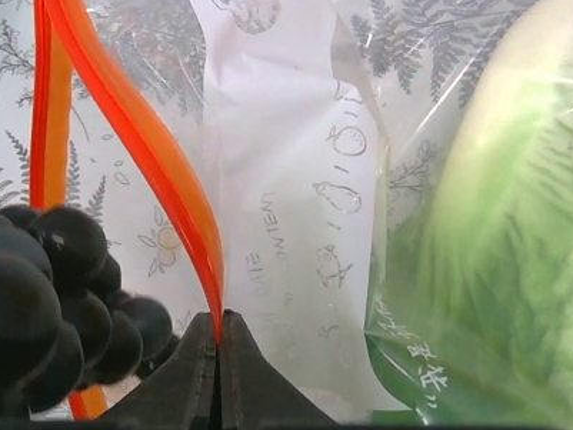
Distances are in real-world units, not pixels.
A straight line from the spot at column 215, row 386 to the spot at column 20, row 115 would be 264 millimetres long.
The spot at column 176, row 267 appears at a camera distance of 282 millimetres.
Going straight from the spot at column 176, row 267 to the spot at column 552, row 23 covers 188 millimetres.
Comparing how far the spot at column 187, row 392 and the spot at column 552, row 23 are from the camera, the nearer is the spot at column 187, row 392.
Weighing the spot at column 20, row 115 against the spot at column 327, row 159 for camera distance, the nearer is the spot at column 327, row 159.
